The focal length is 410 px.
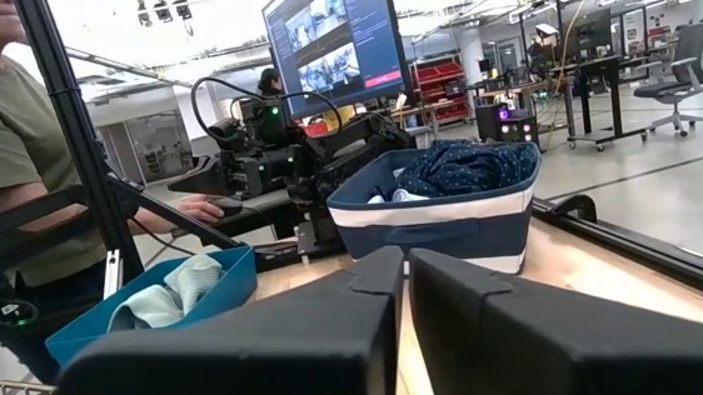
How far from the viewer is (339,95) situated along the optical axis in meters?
1.28

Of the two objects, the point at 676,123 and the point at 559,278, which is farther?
the point at 676,123

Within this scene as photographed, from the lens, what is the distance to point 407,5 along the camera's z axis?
492.1cm

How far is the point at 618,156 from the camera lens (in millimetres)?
4094

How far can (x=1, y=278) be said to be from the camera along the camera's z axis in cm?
74.1

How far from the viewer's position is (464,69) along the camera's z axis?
17.213 ft

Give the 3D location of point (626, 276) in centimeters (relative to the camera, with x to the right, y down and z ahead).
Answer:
(32.5, 9.4, 46.3)

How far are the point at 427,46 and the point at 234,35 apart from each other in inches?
93.34

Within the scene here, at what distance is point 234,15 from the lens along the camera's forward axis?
184.13 inches

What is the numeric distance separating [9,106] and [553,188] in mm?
3772

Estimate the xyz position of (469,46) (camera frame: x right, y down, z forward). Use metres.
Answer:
(1.560, -1.983, 5.256)

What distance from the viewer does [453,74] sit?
17.287 ft

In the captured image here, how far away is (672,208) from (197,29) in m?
4.86

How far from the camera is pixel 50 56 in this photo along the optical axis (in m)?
0.66

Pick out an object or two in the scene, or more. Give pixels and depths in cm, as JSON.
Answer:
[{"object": "person", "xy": [16, 156], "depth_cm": 79.5}]

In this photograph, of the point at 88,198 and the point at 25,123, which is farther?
the point at 25,123

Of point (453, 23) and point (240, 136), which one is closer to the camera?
point (240, 136)

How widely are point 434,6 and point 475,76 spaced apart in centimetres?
105.0
